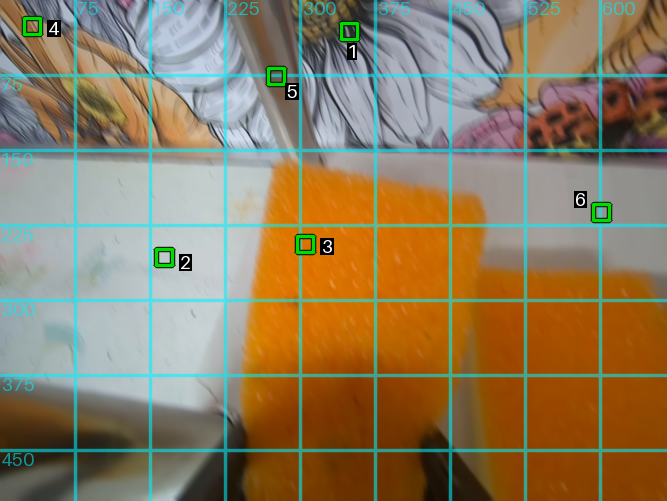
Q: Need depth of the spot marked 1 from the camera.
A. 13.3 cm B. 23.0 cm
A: B.
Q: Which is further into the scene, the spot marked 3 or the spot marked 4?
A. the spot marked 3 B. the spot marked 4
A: B.
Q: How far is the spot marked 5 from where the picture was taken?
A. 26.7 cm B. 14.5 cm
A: B.
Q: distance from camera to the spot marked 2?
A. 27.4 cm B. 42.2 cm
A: A.
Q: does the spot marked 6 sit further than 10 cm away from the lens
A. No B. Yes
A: B.
